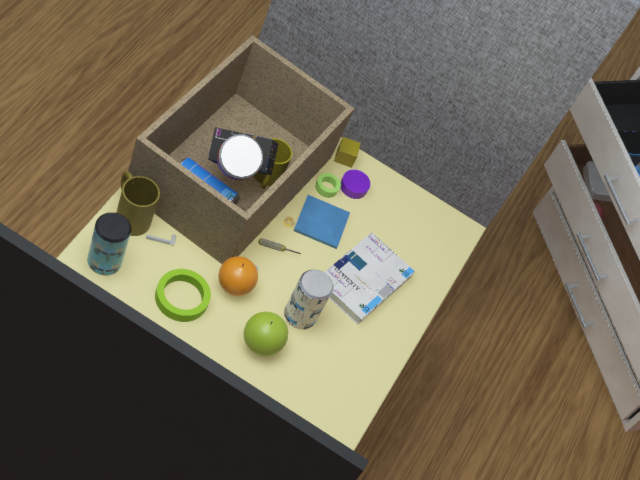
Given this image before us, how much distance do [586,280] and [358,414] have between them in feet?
4.077

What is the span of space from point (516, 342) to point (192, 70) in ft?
3.890

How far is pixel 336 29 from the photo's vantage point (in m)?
2.735

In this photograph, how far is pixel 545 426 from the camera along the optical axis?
3.212m

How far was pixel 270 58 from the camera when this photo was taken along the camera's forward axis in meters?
2.537

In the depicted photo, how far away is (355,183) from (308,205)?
119 mm

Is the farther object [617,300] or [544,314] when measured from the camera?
[544,314]

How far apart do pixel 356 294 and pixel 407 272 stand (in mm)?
129

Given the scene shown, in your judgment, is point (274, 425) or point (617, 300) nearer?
point (274, 425)

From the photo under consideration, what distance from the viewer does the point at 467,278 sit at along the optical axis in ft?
11.175

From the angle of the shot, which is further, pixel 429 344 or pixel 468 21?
pixel 429 344

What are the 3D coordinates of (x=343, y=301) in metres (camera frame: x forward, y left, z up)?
(2.424, -0.046, -0.120)

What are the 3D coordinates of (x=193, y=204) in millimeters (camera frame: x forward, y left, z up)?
(2348, 239, 67)

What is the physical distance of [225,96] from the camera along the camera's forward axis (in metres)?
2.611

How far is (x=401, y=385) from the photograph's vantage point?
3.159 m

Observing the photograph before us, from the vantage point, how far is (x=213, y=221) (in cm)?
234.6

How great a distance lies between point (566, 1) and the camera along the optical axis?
2400 millimetres
